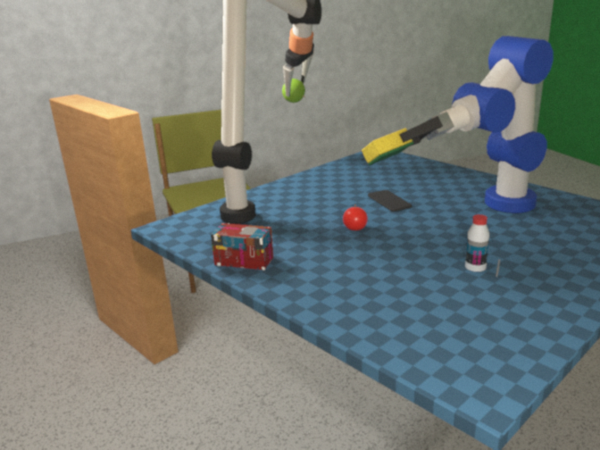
<question>What depth does the camera see the box at (242,245) at?</question>
<answer>1.27 m</answer>
<question>What depth does the camera see pixel (374,344) at?</question>
<answer>1.01 m</answer>
<question>What depth does the camera see the bottle at (478,244) at?</question>
<answer>1.20 m</answer>
<question>What depth does the camera see the phone at (389,200) at?</question>
<answer>1.60 m</answer>
<question>What depth does the camera see the sponge at (385,147) at?</question>
<answer>1.24 m</answer>
